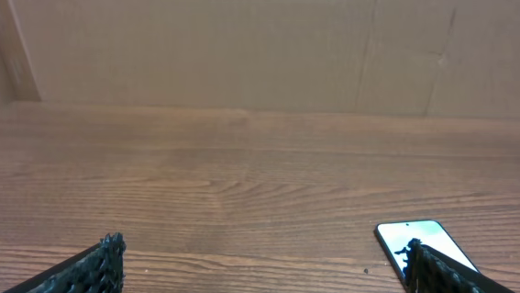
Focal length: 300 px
Distance, please: fingertips to the phone. Use metres. Answer in JSON.
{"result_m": 0.269}
